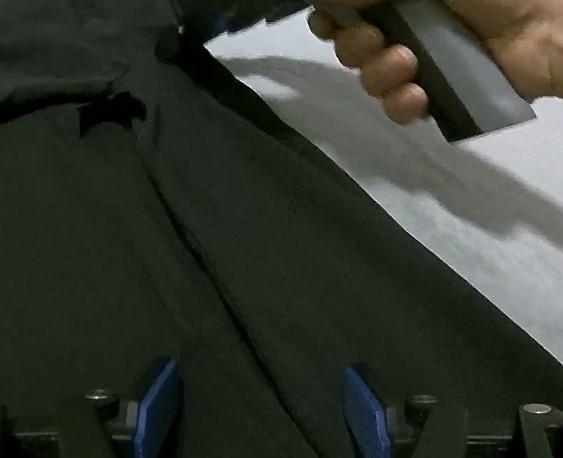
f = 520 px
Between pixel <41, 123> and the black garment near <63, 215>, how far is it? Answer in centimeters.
6.8 cm.
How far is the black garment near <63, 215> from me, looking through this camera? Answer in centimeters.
19.2 cm.
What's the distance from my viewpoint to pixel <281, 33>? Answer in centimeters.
39.2 cm.
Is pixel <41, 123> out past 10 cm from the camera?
Yep.
